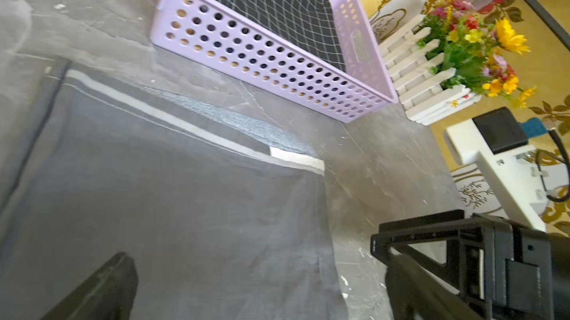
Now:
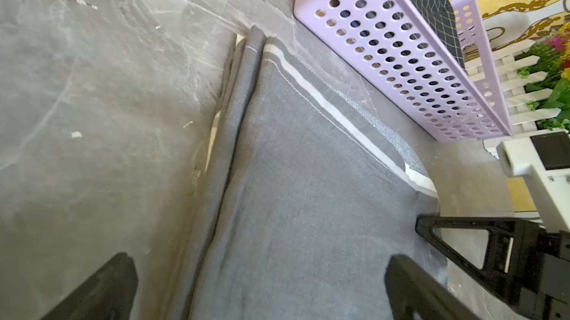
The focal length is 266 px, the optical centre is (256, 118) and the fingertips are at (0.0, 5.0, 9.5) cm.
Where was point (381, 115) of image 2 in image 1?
[268, 111]
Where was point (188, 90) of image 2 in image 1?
[14, 132]
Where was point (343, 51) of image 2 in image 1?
[211, 63]
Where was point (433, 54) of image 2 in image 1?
[283, 49]
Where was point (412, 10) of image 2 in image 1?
[237, 17]
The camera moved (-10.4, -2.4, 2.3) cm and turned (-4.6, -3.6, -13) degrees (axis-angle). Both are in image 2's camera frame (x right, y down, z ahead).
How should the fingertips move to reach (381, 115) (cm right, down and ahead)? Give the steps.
Match in image 1: (268, 111)
Lens distortion: small
Without the rotation = (268, 111) rotated by (4.6, 3.6, 13) degrees = (288, 94)
Parallax in x = 288 - 381 = -93 px
Pixels from centre = 288 - 256 = 32 px
Depth = (focal length * move right - pixels from centre * move ahead) / parallax = (266 * (-10.4) - 32 * 2.3) / (-93) = (-2766.4 - 73.6) / (-93) = -2840 / (-93) = 30.5 cm
Right of the camera = (x - centre x) * depth / focal length = (381 - 256) * 30.5 / 266 = 14.3 cm
Down from the camera = (y - centre y) * depth / focal length = (115 - 118) * 30.5 / 266 = -0.3 cm
From the fingertips = (right, down, depth) - fingertips = (14.3, -0.3, 30.5) - (0.0, 5.0, 9.5) = (14.3, -5.3, 21.0) cm
Would closing now pinch that exact spot? no
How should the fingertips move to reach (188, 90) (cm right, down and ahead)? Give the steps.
Match in image 1: (14, 132)
Lens distortion: small
Without the rotation = (14, 132) rotated by (4.6, 3.6, 13) degrees = (47, 60)
Parallax in x = 47 - 188 = -141 px
Pixels from centre = 47 - 256 = -209 px
Depth = (focal length * move right - pixels from centre * move ahead) / parallax = (266 * (-10.4) - (-209) * 2.3) / (-141) = (-2766.4 - (-480.7)) / (-141) = -2285.7 / (-141) = 16.2 cm
Right of the camera = (x - centre x) * depth / focal length = (188 - 256) * 16.2 / 266 = -4.1 cm
Down from the camera = (y - centre y) * depth / focal length = (90 - 118) * 16.2 / 266 = -1.7 cm
From the fingertips = (right, down, depth) - fingertips = (-4.1, -1.7, 16.2) - (0.0, 5.0, 9.5) = (-4.1, -6.7, 6.7) cm
Would closing now pinch that exact spot? no
